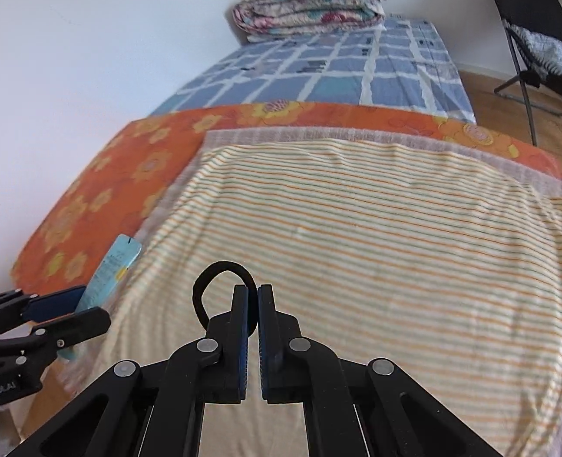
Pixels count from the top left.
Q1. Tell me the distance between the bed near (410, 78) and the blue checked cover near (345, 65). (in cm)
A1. 20.6

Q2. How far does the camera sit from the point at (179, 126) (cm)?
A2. 58.1

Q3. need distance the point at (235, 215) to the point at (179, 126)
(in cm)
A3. 38.9

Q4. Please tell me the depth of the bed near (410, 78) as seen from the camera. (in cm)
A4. 52.7

